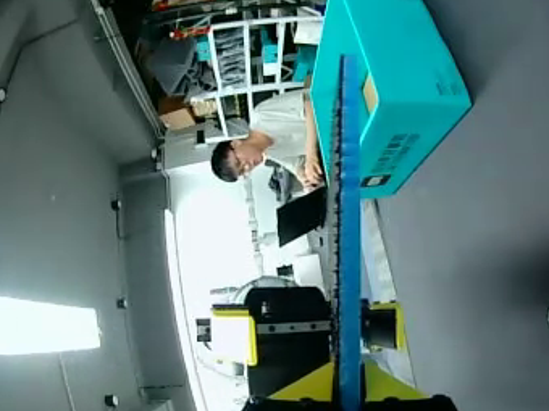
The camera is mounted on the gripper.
Report the depth value at the surface at (265, 131). In m, please. Leave out the unit.
1.72
distance from camera to the surface at (446, 170) (m)? Leave out the unit.
0.48
Find the depth of the surface at (175, 329). In m, please. Leave out the unit.
4.59
What's the z-distance of the surface at (276, 78) from the camera (m)? Leave out the unit.
4.01
Distance of the surface at (123, 339) from the lens (m)? Leave out the unit.
4.32
Find the depth of the surface at (189, 108). In m, please. Leave out the unit.
4.80
Say how far the surface at (265, 131) is from the surface at (276, 78). In m, please. Leave out the unit.
2.58
How much distance separates the camera from the surface at (218, 395) (m)? Leave out the unit.
4.24
